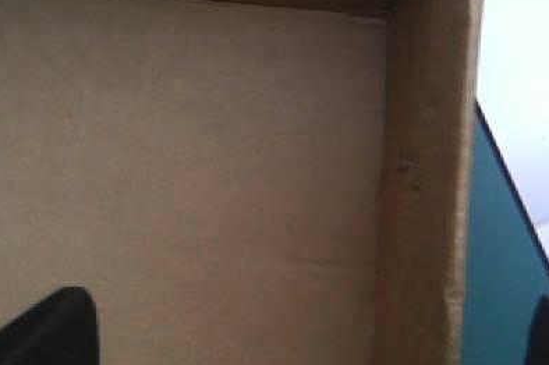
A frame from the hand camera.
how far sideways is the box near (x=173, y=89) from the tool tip About 53 millimeters left.
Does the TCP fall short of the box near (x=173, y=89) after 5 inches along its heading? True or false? true
